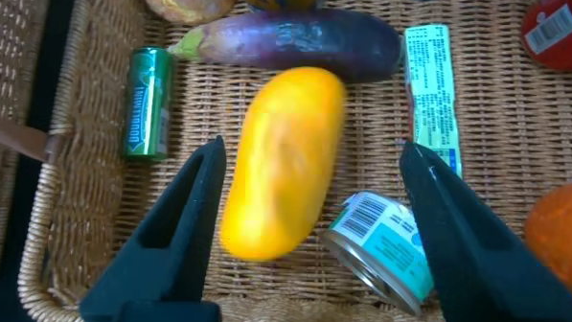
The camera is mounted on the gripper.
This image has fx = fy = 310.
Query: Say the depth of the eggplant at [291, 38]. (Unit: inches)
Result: 8.2 inches
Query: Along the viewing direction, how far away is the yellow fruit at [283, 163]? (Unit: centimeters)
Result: 16.8 centimeters
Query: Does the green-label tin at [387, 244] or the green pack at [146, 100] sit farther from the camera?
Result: the green pack
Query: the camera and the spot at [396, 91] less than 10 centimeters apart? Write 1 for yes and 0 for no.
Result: 0
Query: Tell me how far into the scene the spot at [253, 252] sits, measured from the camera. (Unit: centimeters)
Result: 16.4 centimeters
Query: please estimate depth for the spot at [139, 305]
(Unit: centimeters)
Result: 6.4 centimeters
